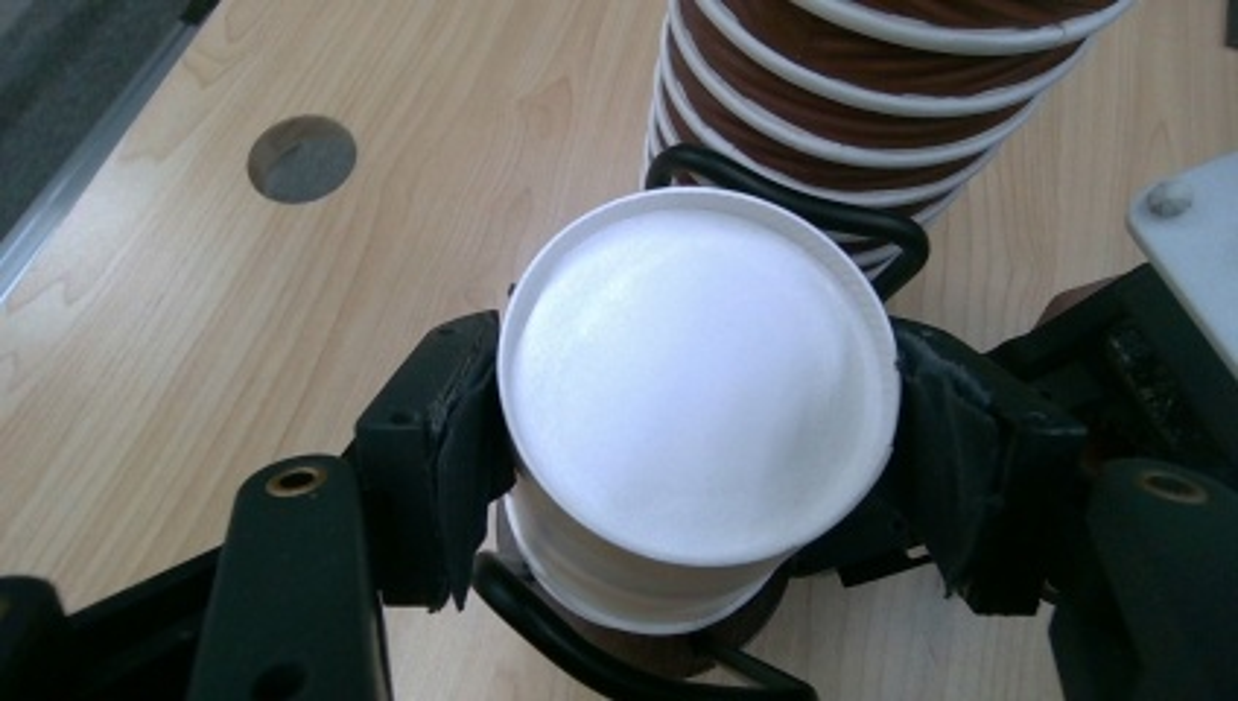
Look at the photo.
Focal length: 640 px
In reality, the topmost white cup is 55mm wide.
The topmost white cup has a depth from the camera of 88mm.
